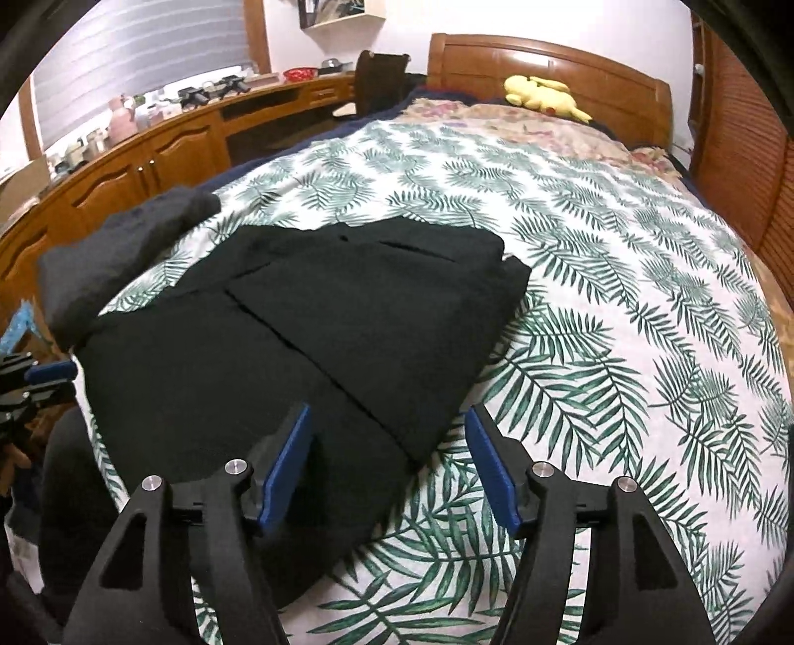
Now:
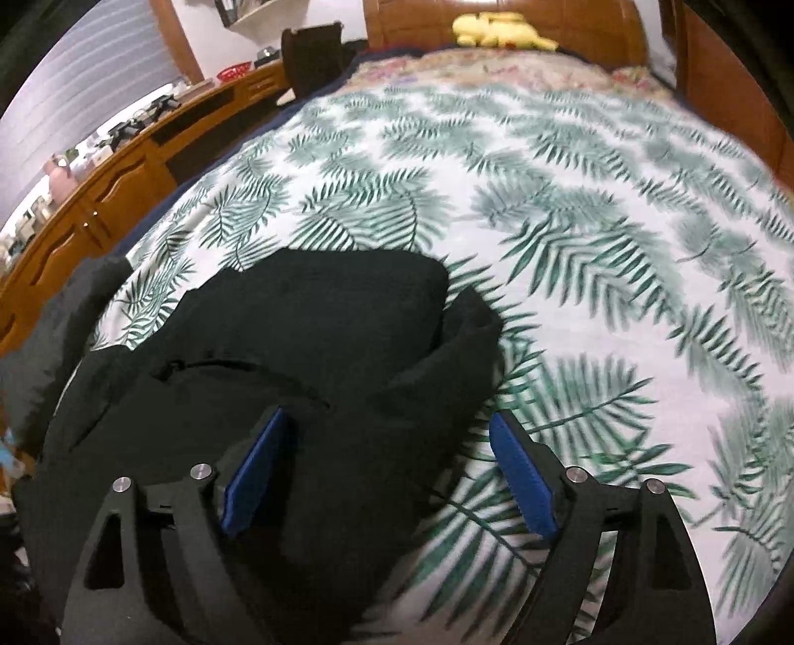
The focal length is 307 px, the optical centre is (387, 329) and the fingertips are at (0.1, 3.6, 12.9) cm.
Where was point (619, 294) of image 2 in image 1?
[596, 288]
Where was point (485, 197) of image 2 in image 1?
[519, 224]
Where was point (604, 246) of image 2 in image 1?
[590, 264]
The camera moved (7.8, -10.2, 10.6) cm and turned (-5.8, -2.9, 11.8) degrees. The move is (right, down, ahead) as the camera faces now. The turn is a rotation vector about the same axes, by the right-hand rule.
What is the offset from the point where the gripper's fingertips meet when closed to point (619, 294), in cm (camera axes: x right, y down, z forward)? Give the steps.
Same point in image 1: (596, 288)
Lens distortion: too large to triangulate
Estimated depth ≈ 16.8 cm
Right of the camera ≈ 16.2 cm
Down from the camera ≈ -2.4 cm
From the fingertips = (right, down, depth) - fingertips = (16.2, -2.4, 16.8) - (0.1, 3.6, 12.9) = (16.1, -6.0, 3.9) cm
Would the fingertips close on that exact spot? no
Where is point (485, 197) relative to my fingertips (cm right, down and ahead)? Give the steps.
Same point in image 1: (519, 224)
Lens distortion: too large to triangulate
Estimated depth ≈ 26.1 cm
Right of the camera ≈ 9.3 cm
Down from the camera ≈ -12.5 cm
From the fingertips = (right, down, depth) - fingertips = (9.3, -12.5, 26.1) - (0.1, 3.6, 12.9) = (9.2, -16.1, 13.2) cm
Would the fingertips close on that exact spot? no
